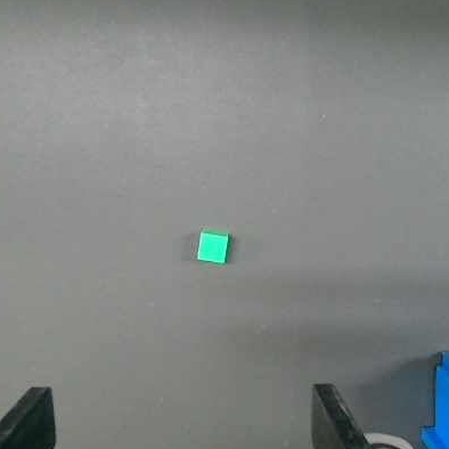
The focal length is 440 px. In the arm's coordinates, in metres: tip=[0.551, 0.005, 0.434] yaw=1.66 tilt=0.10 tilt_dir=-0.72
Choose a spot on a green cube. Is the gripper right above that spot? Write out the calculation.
Green cube: at (212, 242)
Where the gripper would land: (226, 246)
Offset right in the image ≈ -0.019 m
Offset up in the image ≈ 0.006 m
Image right, in the arm's axes = (cos(yaw), sin(yaw)) = (cos(1.66), sin(1.66)) = (-0.089, 0.996)
Image up, in the arm's axes = (-sin(yaw), cos(yaw)) = (-0.996, -0.089)
Move = offset right × image right + offset up × image up = -0.019 × (-0.089, 0.996) + 0.006 × (-0.996, -0.089) = (-0.004, -0.019) m
New position = tip + move = (0.551, 0.005) + (-0.004, -0.019) = (0.547, -0.014) m
Length of the move = √((-0.004)² + (-0.019)²) = 0.019 m
Lined up (within 0.02 m)? 0.019 < 0.02, so yes
